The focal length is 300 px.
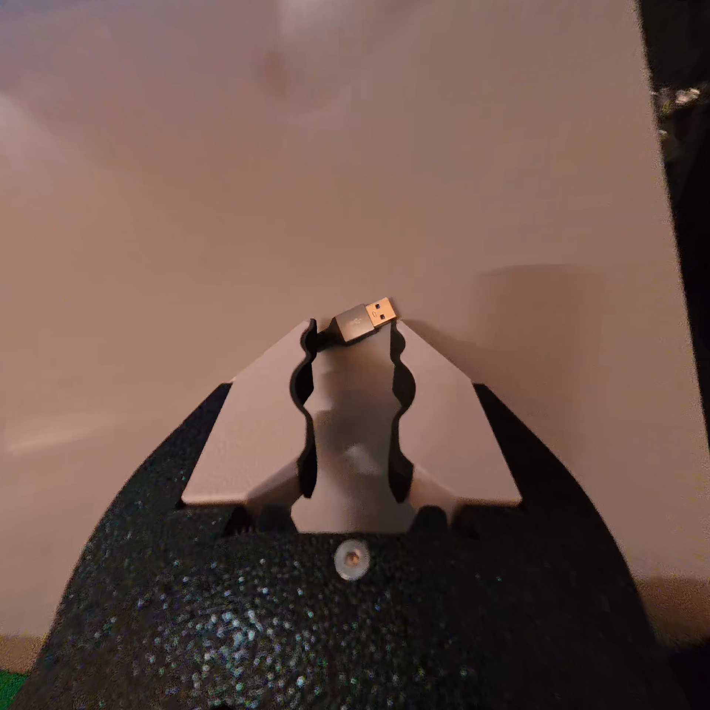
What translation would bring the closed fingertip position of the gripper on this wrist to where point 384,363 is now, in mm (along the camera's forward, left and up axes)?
(4, -15, -19)

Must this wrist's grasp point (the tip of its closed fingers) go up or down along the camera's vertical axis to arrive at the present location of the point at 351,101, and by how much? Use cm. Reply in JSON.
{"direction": "up", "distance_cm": 12.7}

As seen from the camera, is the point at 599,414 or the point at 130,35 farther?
the point at 130,35

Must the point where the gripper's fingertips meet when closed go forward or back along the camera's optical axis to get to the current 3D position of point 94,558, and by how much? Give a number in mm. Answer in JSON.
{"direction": "back", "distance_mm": 99}

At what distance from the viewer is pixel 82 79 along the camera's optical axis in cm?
19.7

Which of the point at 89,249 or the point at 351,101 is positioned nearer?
the point at 351,101

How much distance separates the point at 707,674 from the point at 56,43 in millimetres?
499

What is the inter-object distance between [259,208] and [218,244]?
32mm

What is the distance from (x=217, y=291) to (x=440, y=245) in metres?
0.13

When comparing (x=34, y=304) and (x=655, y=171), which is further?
(x=34, y=304)

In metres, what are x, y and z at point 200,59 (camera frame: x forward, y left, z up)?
(0.183, 0.095, 0.182)

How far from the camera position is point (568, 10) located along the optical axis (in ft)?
0.49

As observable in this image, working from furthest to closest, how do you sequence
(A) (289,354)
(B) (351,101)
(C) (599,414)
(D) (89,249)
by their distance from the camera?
(D) (89,249) → (B) (351,101) → (C) (599,414) → (A) (289,354)

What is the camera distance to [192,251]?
178mm

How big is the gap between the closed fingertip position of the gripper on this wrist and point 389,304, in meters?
0.02

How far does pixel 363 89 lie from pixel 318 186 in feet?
0.19

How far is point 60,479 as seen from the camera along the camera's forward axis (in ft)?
0.61

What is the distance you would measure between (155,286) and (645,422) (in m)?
0.27

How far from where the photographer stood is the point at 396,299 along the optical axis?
157 millimetres

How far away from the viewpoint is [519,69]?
0.499ft

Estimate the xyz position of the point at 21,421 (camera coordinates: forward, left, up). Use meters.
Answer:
(0.193, 0.216, -0.043)

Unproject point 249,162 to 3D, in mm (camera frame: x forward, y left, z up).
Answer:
(175, 62, 113)

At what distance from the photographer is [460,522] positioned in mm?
64

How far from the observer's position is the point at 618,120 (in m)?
0.14

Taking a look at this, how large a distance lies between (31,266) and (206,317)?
133mm

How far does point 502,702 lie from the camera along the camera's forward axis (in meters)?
0.04

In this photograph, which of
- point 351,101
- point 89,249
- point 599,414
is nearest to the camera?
point 599,414
